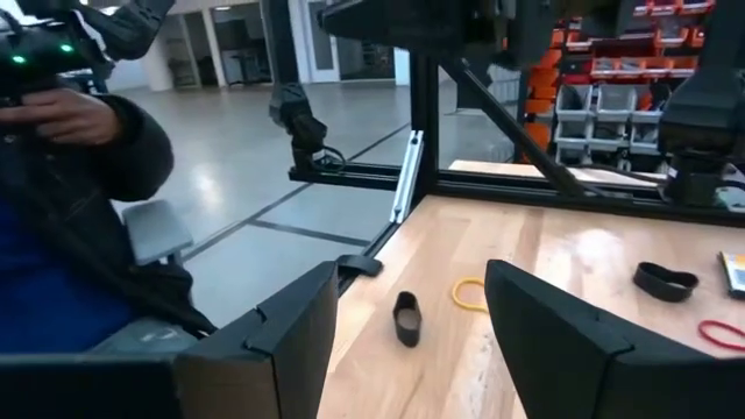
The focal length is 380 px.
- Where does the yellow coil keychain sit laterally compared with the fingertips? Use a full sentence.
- The lateral move that lines the hand up with the yellow coil keychain is 9.6 cm right.
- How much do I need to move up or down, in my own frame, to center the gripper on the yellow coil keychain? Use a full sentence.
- Relative to where the jaws point in the wrist view, the yellow coil keychain is 16.0 cm down.
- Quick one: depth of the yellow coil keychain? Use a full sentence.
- Measured from the camera, the yellow coil keychain is 41.4 cm away.
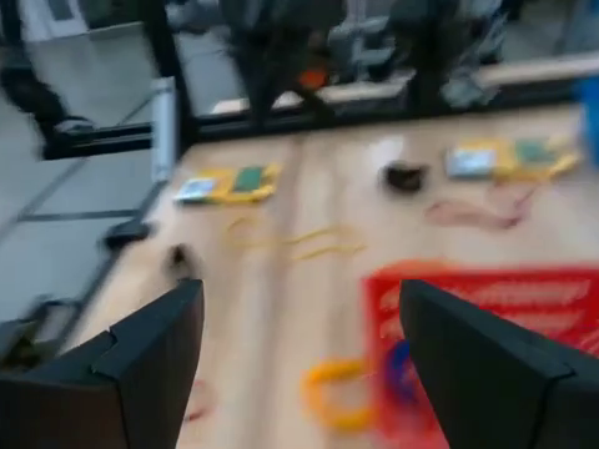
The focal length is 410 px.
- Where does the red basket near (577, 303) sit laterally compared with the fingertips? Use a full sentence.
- The lateral move that lines the hand up with the red basket is 19.0 cm right.
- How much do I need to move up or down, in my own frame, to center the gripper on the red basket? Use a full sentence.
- Relative to where the jaws point in the wrist view, the red basket is 8.0 cm down.
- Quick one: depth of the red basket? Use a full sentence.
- Measured from the camera, the red basket is 25.5 cm away.
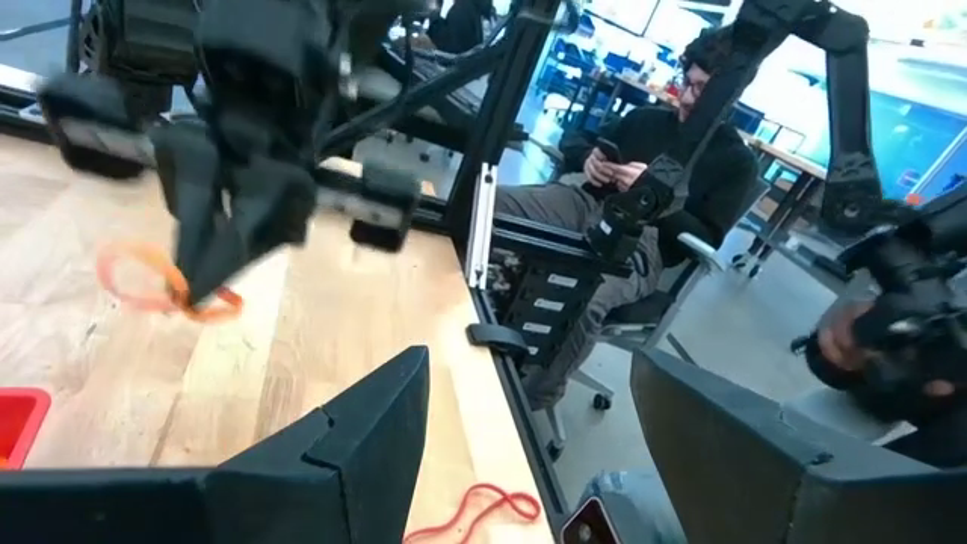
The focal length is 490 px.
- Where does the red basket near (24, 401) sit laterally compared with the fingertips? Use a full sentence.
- The lateral move that lines the hand up with the red basket is 20.2 cm left.
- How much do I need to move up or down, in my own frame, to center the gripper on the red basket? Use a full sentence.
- Relative to where the jaws point in the wrist view, the red basket is 6.1 cm down.
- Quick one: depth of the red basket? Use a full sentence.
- Measured from the camera, the red basket is 20.0 cm away.
